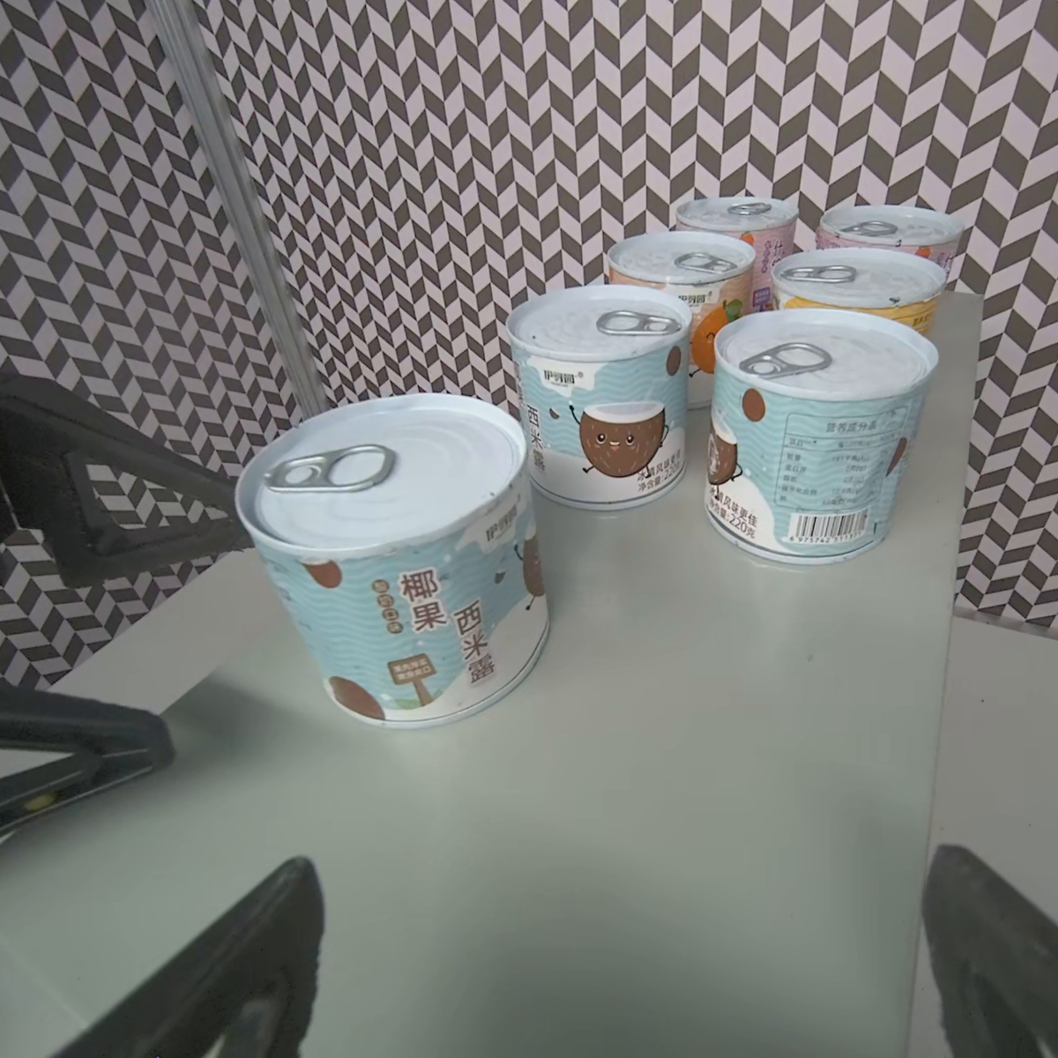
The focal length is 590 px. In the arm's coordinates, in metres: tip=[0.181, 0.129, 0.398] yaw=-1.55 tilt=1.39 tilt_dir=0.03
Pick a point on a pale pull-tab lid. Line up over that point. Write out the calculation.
Pale pull-tab lid: pixel (295, 475)
Spot straight below the gripper: (613, 1003)
Offset right in the picture ≈ -0.080 m
Offset up in the picture ≈ 0.097 m
Picture right, in the arm's axes = (cos(yaw), sin(yaw)) = (cos(-1.55), sin(-1.55)) = (0.021, -1.000)
Picture up, in the arm's axes = (-sin(yaw), cos(yaw)) = (1.000, 0.021)
Move = offset right * picture right + offset up * picture up = -0.080 * (0.021, -1.000) + 0.097 * (1.000, 0.021) = (0.095, 0.082) m
New position = tip + move = (0.181, 0.129) + (0.095, 0.082) = (0.276, 0.211) m
Distance to move = sqrt(0.095^2 + 0.082^2) = 0.125 m
Already lined up (within 0.02 m)? 0.125 >= 0.02, so no
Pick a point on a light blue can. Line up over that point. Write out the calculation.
Light blue can: pixel (824, 376)
Spot straight below the gripper: (613, 1003)
Offset right in the picture ≈ 0.075 m
Offset up in the picture ≈ 0.142 m
Picture right, in the arm's axes = (cos(yaw), sin(yaw)) = (cos(-1.55), sin(-1.55)) = (0.021, -1.000)
Picture up, in the arm's axes = (-sin(yaw), cos(yaw)) = (1.000, 0.021)
Move = offset right * picture right + offset up * picture up = 0.075 * (0.021, -1.000) + 0.142 * (1.000, 0.021) = (0.144, -0.072) m
New position = tip + move = (0.181, 0.129) + (0.144, -0.072) = (0.325, 0.057) m
Distance to move = sqrt(0.144^2 + (-0.072)^2) = 0.161 m
Already lined up (within 0.02 m)? 0.161 >= 0.02, so no
